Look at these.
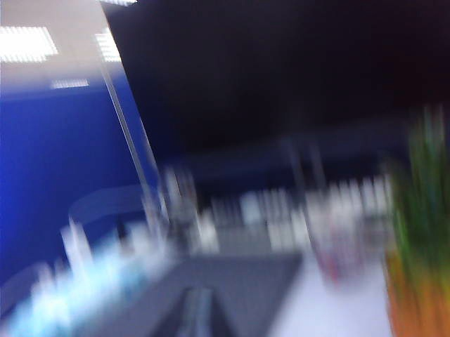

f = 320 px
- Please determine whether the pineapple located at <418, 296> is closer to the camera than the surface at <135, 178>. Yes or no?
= yes
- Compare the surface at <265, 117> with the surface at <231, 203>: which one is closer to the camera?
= surface at <265, 117>
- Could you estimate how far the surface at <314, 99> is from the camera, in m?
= 0.527
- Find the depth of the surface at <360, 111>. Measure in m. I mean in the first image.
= 0.503
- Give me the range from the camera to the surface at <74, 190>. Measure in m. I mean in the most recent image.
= 0.794
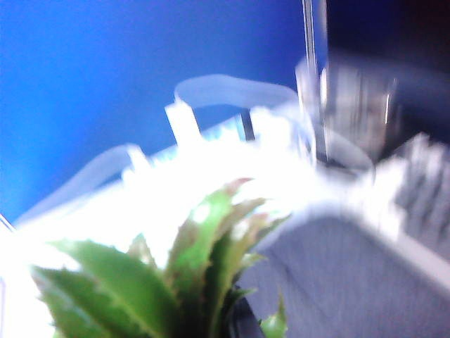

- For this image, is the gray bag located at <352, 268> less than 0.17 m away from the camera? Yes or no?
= no
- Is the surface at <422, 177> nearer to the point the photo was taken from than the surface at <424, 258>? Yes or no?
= no
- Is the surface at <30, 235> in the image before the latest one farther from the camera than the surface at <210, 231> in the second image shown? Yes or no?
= yes
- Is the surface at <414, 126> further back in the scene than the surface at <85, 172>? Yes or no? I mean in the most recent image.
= no
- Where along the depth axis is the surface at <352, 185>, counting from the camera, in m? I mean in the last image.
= 0.427
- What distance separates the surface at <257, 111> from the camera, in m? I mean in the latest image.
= 0.620
